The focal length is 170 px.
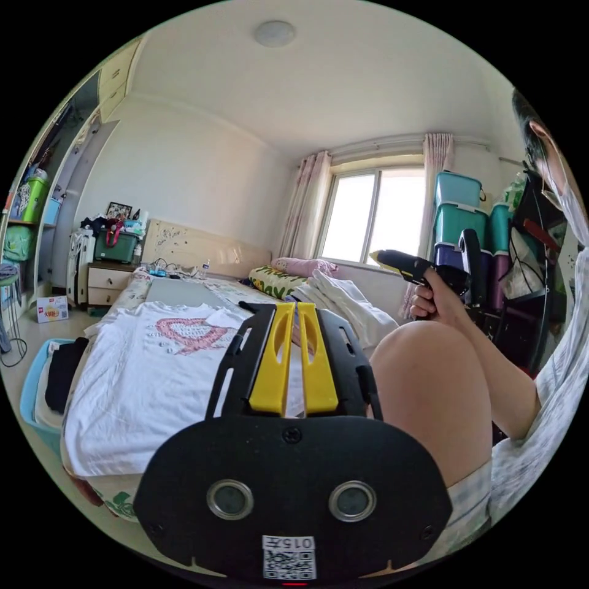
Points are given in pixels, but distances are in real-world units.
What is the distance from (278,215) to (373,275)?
234.0cm

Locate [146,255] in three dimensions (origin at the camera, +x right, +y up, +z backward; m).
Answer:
(-2.102, 0.625, -1.839)

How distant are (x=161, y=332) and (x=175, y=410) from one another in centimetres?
35.5

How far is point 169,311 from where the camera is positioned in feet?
2.23

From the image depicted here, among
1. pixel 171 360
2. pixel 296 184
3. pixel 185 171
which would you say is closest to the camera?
pixel 171 360

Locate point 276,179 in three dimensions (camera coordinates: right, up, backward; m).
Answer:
(-0.403, 2.470, -3.024)

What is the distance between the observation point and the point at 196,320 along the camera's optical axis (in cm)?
68.3

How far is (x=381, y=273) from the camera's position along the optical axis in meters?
2.05

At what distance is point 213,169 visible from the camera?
218.1cm

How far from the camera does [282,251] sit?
120.44 inches

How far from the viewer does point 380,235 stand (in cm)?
225.4

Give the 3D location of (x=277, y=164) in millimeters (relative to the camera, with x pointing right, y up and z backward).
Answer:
(-393, 2792, -2909)

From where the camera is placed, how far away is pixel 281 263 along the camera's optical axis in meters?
2.48

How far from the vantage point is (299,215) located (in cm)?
283.3

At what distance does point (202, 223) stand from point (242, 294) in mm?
1626

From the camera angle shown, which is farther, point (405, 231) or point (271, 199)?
point (271, 199)

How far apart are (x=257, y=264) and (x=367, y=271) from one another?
2028mm

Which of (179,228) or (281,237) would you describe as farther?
(281,237)

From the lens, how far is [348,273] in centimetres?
232.9

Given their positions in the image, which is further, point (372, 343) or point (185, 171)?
point (185, 171)

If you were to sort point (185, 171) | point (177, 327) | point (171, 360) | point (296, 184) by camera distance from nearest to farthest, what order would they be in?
point (171, 360) → point (177, 327) → point (185, 171) → point (296, 184)

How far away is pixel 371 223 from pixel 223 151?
2.78 metres

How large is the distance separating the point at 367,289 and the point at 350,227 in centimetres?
114.4
